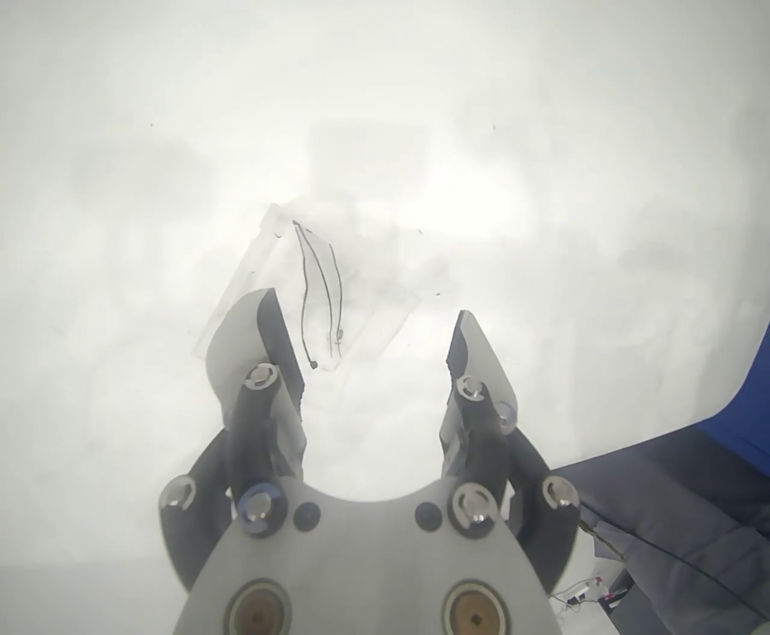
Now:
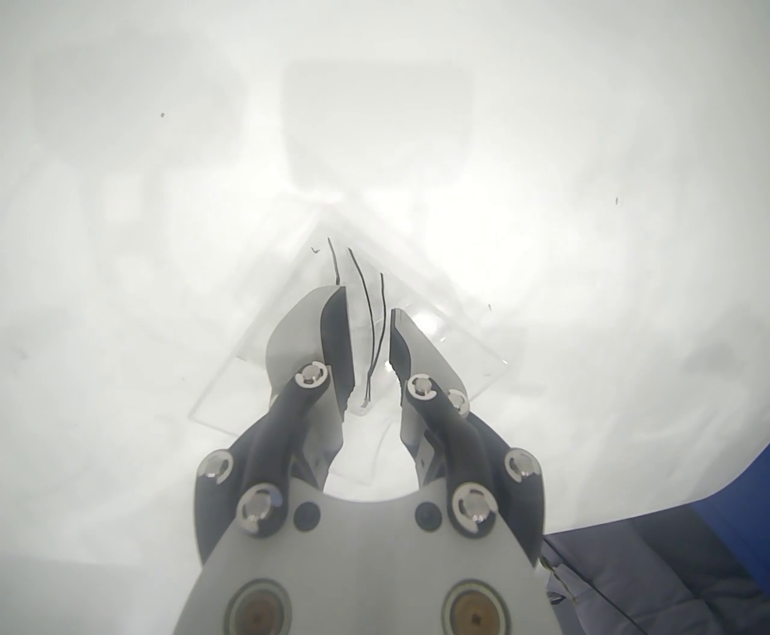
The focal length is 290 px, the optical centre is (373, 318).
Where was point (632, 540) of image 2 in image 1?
[665, 482]
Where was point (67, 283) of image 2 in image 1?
[89, 270]
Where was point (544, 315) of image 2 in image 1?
[464, 233]
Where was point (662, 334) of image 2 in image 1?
[580, 235]
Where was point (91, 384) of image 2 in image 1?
[114, 357]
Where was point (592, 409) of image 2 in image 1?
[544, 318]
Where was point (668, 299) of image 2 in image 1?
[571, 202]
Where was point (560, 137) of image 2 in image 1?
[426, 90]
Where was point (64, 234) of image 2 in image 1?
[85, 231]
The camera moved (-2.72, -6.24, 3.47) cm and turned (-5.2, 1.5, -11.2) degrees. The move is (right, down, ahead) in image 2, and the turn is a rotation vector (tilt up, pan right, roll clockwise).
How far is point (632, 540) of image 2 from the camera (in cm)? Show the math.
Match in image 1: (665, 482)
Lens distortion: too large to triangulate
Estimated depth ~ 47.7 cm
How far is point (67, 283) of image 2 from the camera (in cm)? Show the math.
Match in image 1: (89, 270)
Lens distortion: too large to triangulate
Estimated depth ~ 12.6 cm
